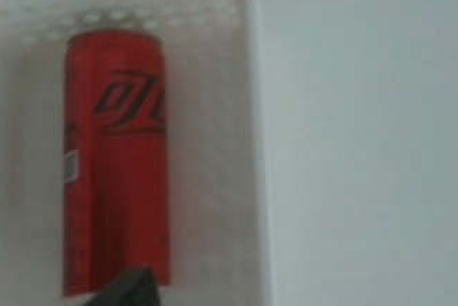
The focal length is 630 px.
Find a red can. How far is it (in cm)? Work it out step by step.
Location: (115, 97)
Edges: (64, 163), (166, 163)
Apparent span = 166 - 64 = 102 px
True span ≈ 5.2 cm
Depth = focal length * true span / apparent span = 630 * 5.2 / 102 = 32.1 cm
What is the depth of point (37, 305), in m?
0.356
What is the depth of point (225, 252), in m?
0.371
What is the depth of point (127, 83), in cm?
33.8
